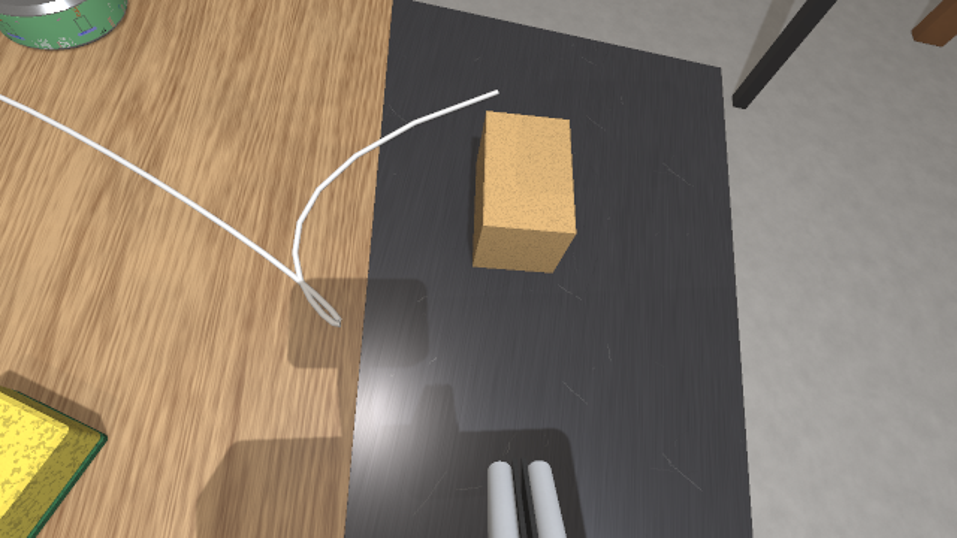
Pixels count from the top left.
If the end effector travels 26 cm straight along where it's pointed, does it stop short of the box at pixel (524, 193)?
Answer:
no
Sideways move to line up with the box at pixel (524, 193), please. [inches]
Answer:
right: 0.7 in
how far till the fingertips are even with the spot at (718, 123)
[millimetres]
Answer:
317 mm
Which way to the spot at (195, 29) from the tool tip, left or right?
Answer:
left
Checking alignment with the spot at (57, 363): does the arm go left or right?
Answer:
left
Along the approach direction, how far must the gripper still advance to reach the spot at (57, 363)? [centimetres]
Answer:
14.6 cm
